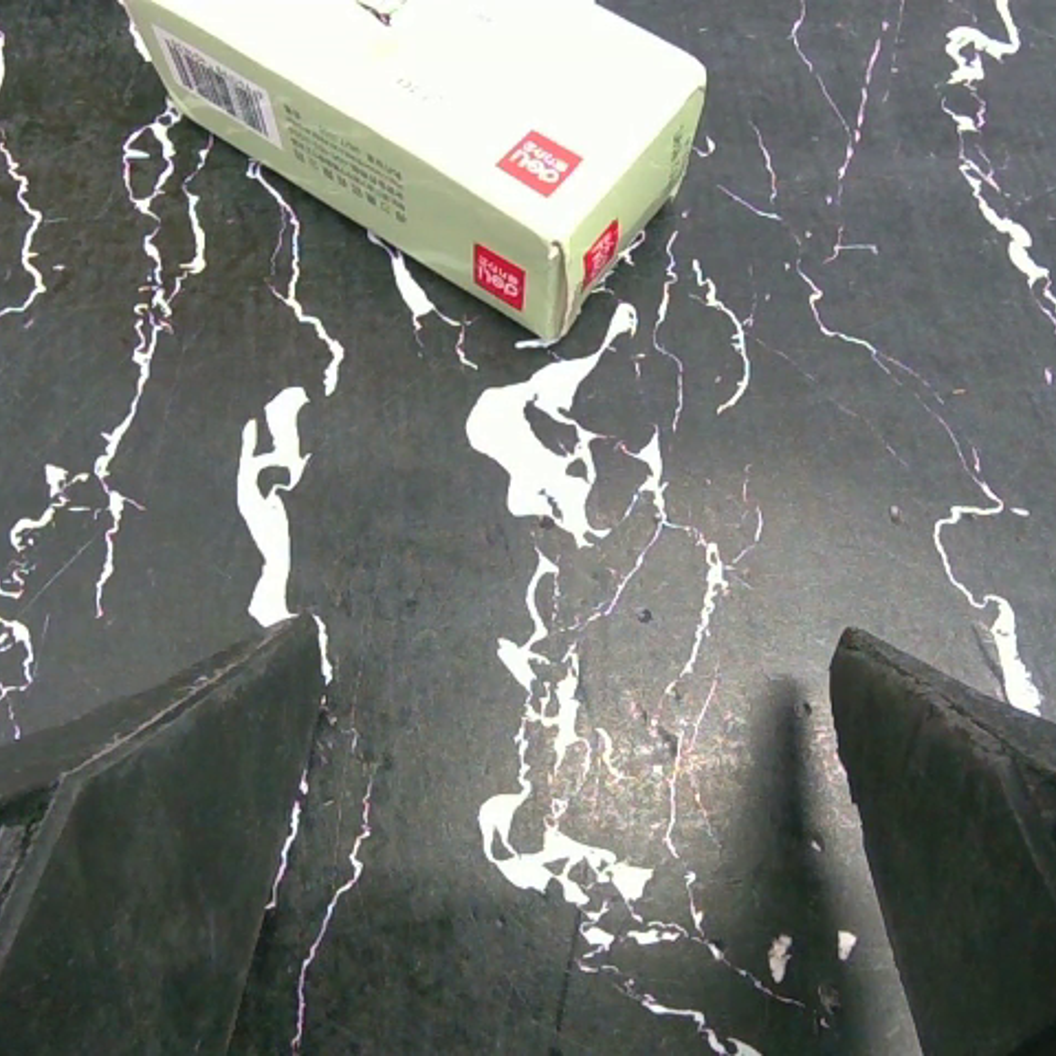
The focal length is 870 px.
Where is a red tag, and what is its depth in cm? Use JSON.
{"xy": [535, 163], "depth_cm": 16.2}
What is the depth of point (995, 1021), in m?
0.088
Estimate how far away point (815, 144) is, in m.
0.216
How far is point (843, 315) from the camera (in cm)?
19.6
